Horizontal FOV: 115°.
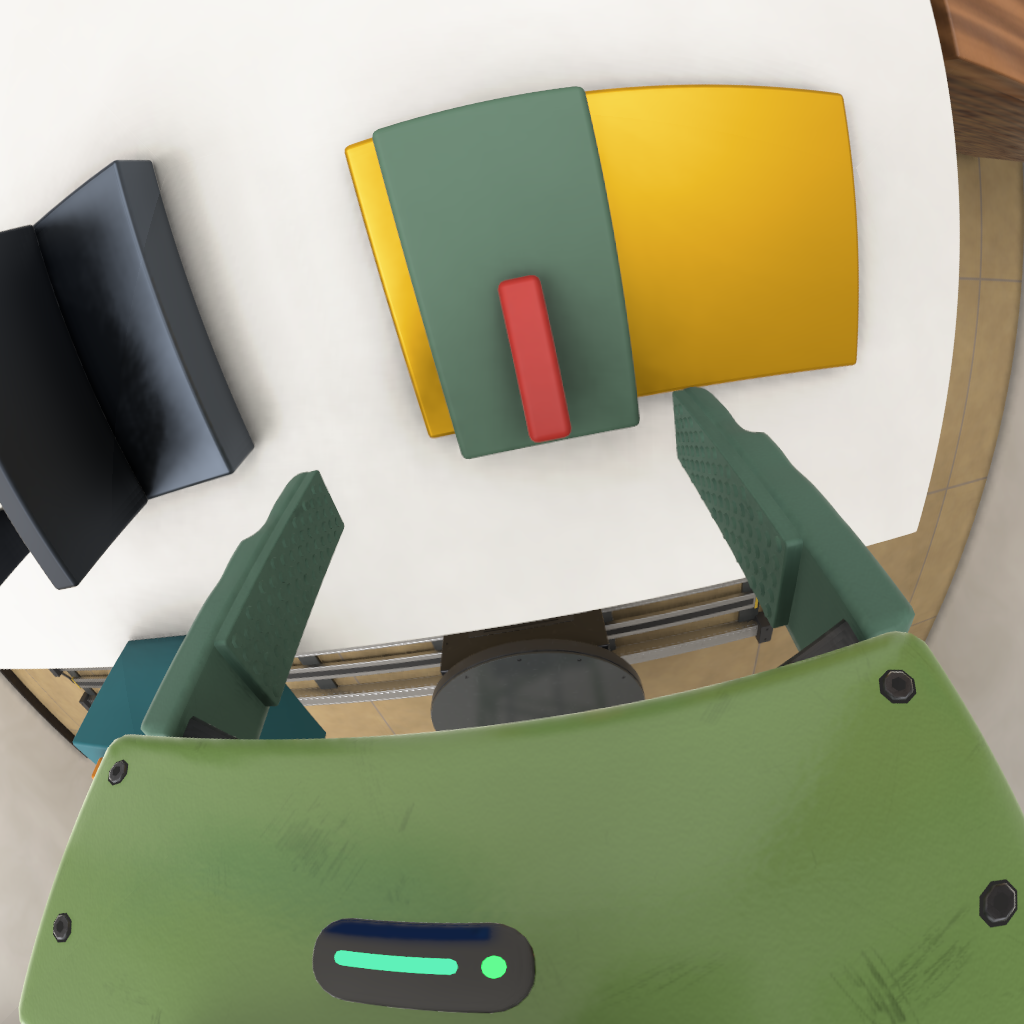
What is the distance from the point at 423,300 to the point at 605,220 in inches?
1.86

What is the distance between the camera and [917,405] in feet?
0.57

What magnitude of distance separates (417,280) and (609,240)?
0.05 metres

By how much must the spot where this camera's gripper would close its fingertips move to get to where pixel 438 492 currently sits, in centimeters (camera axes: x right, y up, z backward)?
(-2.4, -0.7, -4.8)

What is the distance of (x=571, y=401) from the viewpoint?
129 millimetres

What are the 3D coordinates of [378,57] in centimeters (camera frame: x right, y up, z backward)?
(-4.0, 13.8, -10.7)

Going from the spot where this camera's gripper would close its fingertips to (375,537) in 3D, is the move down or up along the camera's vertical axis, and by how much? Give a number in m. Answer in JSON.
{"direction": "down", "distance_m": 0.025}

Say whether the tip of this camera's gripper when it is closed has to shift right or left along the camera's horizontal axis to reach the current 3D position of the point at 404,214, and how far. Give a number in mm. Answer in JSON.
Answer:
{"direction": "left", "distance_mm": 20}

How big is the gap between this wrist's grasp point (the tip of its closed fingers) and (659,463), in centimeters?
7.5

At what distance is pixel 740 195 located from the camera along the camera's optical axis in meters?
0.12

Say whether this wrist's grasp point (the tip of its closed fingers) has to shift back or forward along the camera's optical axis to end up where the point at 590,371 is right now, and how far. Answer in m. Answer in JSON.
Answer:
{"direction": "back", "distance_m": 0.021}

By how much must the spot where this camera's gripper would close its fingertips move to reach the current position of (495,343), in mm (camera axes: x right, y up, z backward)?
(0, 27, 25)

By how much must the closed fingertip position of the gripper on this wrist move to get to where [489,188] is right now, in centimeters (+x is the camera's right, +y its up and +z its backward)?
(-0.1, 5.9, 4.6)

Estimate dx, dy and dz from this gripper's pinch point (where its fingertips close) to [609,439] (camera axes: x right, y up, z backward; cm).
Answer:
(4.0, 1.2, -3.8)

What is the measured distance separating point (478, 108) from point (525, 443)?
8.6 cm

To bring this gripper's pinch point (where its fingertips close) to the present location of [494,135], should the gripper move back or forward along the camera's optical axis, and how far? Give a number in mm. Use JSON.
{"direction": "back", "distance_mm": 53}

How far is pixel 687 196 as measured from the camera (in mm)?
125

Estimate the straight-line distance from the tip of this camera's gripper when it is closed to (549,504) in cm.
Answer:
5.7

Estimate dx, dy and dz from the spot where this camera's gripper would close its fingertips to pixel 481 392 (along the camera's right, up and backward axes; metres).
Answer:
(-0.003, 0.016, 0.018)

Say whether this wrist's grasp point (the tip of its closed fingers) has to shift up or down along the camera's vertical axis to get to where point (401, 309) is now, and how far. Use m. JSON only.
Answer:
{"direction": "up", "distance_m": 0.047}
